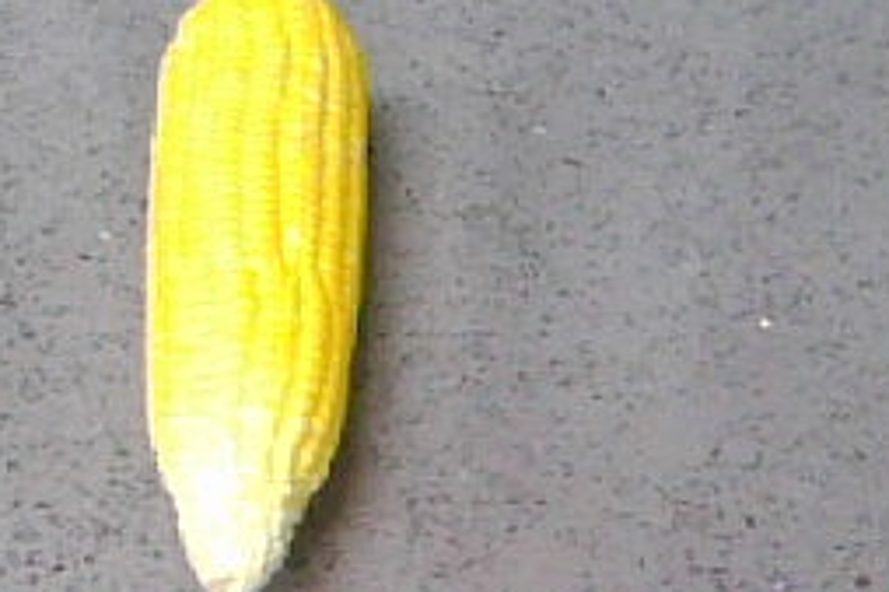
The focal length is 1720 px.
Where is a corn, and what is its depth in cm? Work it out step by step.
Position in the image: (264, 85)
Endpoints: (149, 284), (359, 294)
Apparent size = sqrt((359 - 149)**2 + (294 - 284)**2) = 210 px
Actual size ~ 4.5 cm
Depth = focal length * actual size / apparent size = 1720 * 4.5 / 210 = 36.9 cm
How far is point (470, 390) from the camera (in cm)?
40.0
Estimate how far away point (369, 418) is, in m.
0.394
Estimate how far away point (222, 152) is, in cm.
38.5
